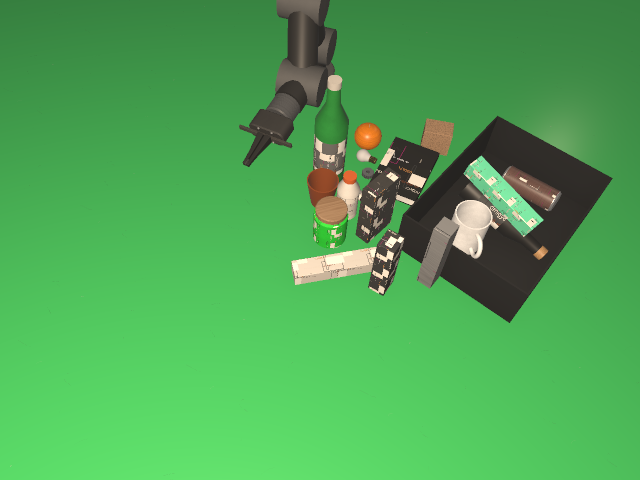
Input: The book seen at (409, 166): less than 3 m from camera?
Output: Yes
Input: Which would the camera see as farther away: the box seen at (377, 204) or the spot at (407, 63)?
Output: spot at (407, 63)
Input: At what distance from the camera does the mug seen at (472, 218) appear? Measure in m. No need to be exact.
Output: 1.3
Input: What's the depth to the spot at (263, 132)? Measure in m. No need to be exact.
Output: 1.3
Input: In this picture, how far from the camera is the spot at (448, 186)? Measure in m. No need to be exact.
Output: 1.4
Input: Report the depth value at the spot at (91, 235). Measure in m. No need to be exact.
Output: 1.3
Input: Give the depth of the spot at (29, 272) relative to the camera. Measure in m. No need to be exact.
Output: 1.3
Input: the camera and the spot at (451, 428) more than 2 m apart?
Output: No
